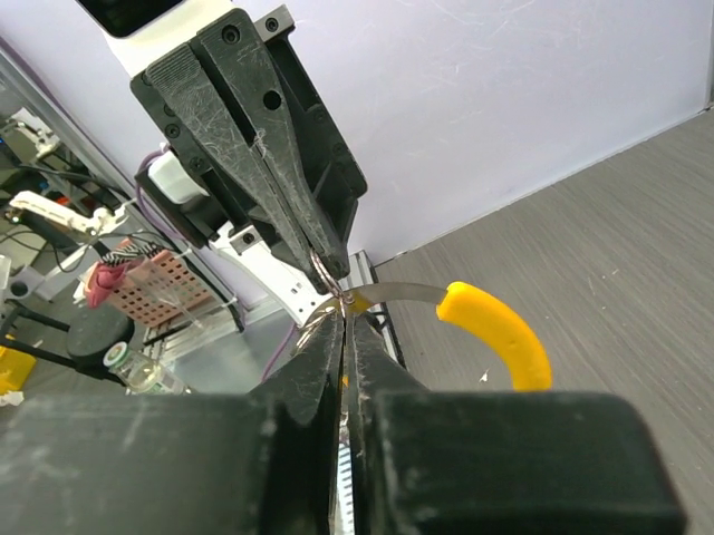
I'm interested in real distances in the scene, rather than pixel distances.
How far are pixel (537, 206) and pixel (228, 207) from each other? Use a full sentence.
Pixel (537, 206) and pixel (228, 207) sit about 68.8 cm from each other.
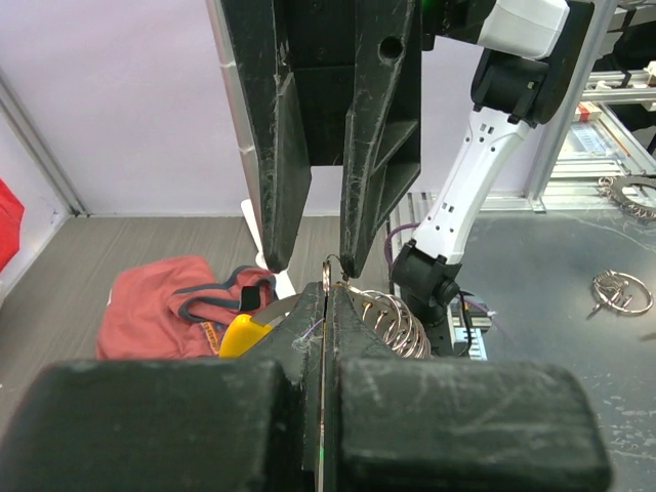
How far are pixel (562, 88) and pixel (104, 17) from each other? Use a full sentence.
Pixel (562, 88) and pixel (104, 17) sit about 68.4 cm from each other.
